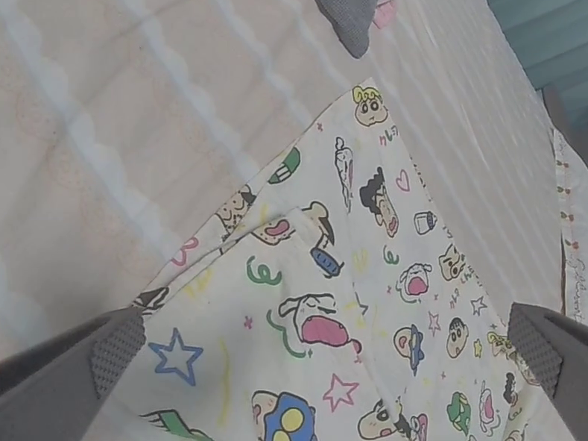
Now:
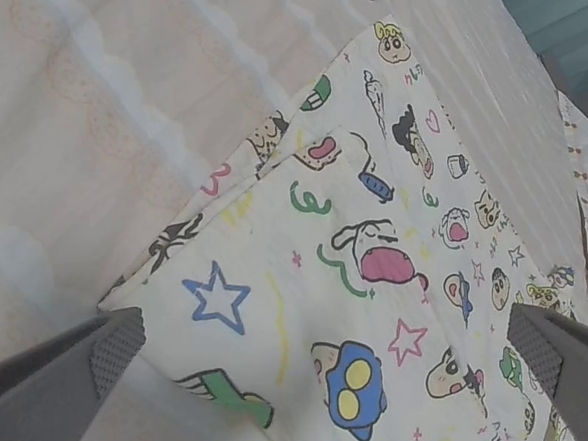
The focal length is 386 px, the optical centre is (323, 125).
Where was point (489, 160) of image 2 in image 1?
[462, 210]
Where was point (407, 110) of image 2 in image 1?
[376, 172]
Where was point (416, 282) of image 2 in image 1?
[350, 346]
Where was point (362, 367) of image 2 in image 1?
[296, 414]
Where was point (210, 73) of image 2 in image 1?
[187, 154]
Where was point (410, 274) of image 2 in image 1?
[344, 340]
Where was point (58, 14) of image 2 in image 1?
[56, 108]
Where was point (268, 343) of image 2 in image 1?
[214, 392]
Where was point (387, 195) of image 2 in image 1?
[334, 270]
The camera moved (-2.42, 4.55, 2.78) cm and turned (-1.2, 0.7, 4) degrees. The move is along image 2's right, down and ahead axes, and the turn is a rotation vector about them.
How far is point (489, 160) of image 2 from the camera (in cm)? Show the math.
Match in image 1: (462, 210)
Lens distortion: too large to triangulate
Depth ≈ 45.9 cm
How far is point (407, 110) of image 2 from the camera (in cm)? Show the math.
Match in image 1: (376, 172)
Lens distortion: small
Corrected for the turn = (376, 172) rotated by (1.2, -0.7, -4) degrees = (374, 160)
Disparity in y = 160 - 110 = 50 px
Pixels from centre = 160 - 125 = 35 px
Depth = (focal length · move down - pixels from centre · move ahead) / disparity = (386 · 4.55 - 35 · 2.78) / 50 = (1756.3 - 97.3) / 50 = 1659 / 50 = 33.2 cm
